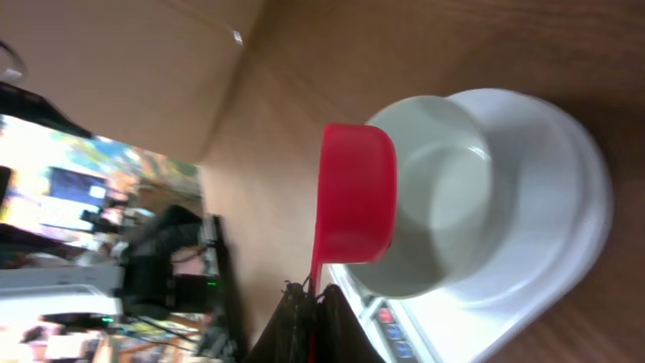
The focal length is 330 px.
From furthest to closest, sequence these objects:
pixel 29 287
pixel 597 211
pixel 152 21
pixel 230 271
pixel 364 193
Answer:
pixel 152 21 → pixel 230 271 → pixel 29 287 → pixel 597 211 → pixel 364 193

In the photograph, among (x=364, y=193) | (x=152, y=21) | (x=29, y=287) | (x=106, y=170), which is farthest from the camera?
(x=106, y=170)

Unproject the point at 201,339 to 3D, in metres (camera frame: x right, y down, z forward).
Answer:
(-0.200, 0.267, 0.549)

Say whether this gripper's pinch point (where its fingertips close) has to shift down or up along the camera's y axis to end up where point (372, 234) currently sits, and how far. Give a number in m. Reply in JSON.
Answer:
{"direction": "up", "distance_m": 0.019}

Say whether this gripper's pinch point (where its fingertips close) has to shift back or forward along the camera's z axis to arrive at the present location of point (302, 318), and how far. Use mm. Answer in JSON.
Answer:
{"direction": "back", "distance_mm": 22}

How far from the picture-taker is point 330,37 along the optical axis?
1.630 ft

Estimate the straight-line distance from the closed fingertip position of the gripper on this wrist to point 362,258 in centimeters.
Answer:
2.0

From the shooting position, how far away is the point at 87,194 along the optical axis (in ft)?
7.851

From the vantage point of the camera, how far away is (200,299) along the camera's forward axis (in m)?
0.527

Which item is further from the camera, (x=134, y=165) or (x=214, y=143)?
(x=134, y=165)

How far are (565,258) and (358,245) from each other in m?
0.132

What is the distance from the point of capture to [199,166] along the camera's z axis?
99.3 centimetres

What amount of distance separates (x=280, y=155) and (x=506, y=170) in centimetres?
39.6

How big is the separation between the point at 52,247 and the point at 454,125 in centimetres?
33.0

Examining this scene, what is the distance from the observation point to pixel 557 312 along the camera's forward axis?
18.5 centimetres

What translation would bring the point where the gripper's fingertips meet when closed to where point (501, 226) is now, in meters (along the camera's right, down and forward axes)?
(0.095, -0.011, 0.075)

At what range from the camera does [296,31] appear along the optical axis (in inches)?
24.04

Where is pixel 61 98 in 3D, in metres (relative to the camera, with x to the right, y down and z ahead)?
(-0.653, -0.210, 0.821)

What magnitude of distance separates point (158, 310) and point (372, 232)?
48.9 cm

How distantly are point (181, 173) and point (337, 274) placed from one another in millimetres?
2782

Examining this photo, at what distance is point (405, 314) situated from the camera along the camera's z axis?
244 millimetres

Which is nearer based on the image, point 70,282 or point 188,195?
point 70,282

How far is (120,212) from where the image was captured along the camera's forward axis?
7.382 feet

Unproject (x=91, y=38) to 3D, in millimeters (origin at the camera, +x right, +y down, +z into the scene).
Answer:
(-550, -343, 779)

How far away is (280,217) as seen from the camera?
48.7 cm

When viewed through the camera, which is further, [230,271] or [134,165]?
[134,165]

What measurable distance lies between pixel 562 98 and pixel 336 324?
22.7cm
